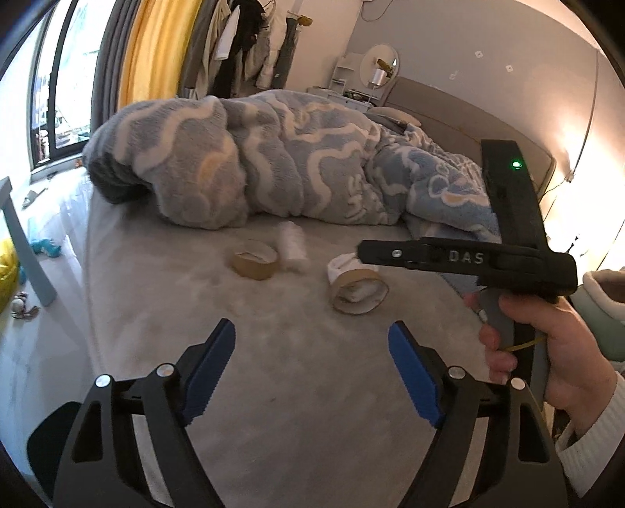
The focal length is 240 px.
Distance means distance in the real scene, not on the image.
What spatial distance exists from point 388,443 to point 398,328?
0.10 metres

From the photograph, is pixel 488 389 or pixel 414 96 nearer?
pixel 488 389

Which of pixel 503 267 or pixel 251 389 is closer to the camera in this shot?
pixel 503 267

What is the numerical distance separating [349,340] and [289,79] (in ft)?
7.94

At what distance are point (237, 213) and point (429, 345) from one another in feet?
0.88

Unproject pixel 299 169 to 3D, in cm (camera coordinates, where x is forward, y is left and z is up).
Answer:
(29.6, 1.4, 11.6)

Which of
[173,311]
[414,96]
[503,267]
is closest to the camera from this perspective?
[503,267]

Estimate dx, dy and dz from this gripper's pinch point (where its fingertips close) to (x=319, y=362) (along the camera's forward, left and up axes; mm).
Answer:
(46, -7, -46)

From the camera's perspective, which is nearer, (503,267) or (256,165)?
(503,267)

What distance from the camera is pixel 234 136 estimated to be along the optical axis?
259 mm

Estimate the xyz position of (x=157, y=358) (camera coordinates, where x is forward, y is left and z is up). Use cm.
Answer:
(13.8, 11.1, -7.3)

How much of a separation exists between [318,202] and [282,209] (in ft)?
0.17

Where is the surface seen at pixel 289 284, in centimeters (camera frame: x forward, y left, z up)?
(24.5, 2.2, -2.6)

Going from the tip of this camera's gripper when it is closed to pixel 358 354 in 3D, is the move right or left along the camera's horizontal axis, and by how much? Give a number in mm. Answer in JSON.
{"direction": "right", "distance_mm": 42}

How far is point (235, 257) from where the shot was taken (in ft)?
0.76

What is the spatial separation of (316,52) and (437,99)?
49.75 inches

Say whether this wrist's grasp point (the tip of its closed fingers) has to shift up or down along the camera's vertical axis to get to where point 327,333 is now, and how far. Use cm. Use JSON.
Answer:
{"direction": "down", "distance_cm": 3.0}

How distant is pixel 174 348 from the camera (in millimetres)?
149

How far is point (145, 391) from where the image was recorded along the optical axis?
5.4 cm

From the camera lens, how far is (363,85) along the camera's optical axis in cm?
187.8

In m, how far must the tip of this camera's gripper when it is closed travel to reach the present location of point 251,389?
0.07

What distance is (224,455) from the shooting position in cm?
10.3

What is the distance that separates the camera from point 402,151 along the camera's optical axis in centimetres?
38.2

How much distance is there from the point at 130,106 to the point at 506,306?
15.36 inches

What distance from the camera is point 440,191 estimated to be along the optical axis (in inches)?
13.37

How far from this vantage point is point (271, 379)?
15.4 cm

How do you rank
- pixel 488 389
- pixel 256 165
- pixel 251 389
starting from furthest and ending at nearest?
pixel 256 165 > pixel 251 389 > pixel 488 389
